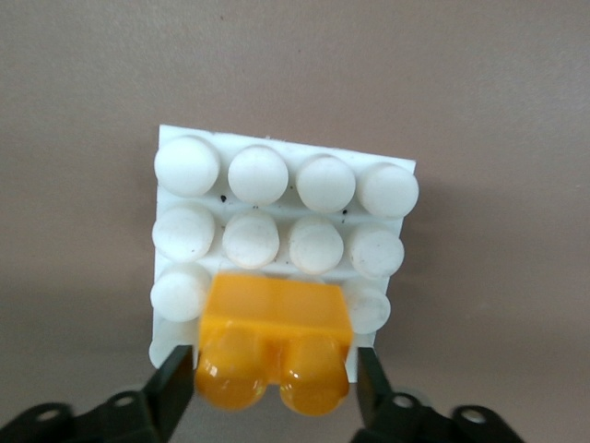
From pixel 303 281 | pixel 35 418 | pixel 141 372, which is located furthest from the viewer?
pixel 141 372

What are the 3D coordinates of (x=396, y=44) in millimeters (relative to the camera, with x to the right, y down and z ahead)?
(48, -87, 172)

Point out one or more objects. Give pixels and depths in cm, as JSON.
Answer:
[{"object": "yellow block", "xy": [274, 342], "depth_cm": 14.6}]

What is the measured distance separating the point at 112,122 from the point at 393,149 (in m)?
0.140

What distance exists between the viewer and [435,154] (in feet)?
0.624

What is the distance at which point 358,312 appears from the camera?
184 millimetres

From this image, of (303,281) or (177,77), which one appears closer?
(177,77)

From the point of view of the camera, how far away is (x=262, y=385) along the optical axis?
13.4cm

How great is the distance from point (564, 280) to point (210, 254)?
21.9 centimetres

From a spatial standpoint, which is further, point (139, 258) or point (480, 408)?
point (139, 258)

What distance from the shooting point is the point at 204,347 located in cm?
14.2

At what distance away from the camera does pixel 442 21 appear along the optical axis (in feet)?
0.559

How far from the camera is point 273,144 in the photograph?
174 mm

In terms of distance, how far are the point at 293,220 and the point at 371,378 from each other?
0.275ft

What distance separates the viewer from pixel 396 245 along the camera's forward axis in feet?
0.583

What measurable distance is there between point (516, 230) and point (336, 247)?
117mm

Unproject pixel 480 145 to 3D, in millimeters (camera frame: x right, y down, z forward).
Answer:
(99, -43, 191)

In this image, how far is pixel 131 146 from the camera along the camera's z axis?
17.3 cm
